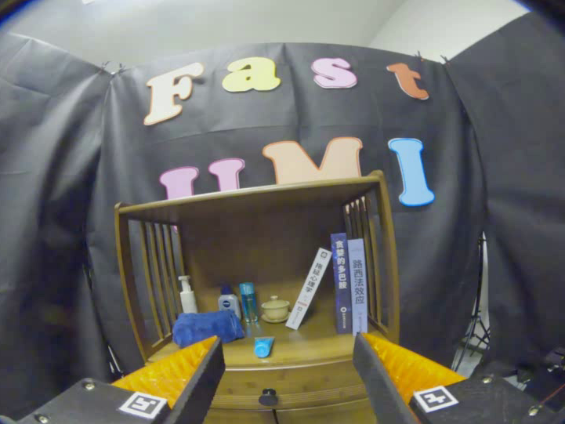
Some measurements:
Q: What's the 3D distance the countertop at (314, 349) to the wooden cabinet at (283, 418)?
1. 11.9 cm 2. 35.4 cm 3. 20.6 cm 4. 6.9 cm
A: 3. 20.6 cm
Q: What is the true 3D distance from the lidded pot at (275, 309) to the small white-and-blue bottle at (229, 301)?
1. 14.8 cm 2. 20.8 cm 3. 10.5 cm 4. 29.4 cm
A: 1. 14.8 cm
Q: Which is the more faraway one, the countertop at (314, 349) or the lidded pot at (275, 309)?
1. the countertop 2. the lidded pot
A: 2. the lidded pot
Q: distance the white pump bottle at (186, 295) and the spot at pixel (233, 295)
1. 32.3 cm 2. 14.5 cm 3. 21.6 cm 4. 9.7 cm
A: 2. 14.5 cm
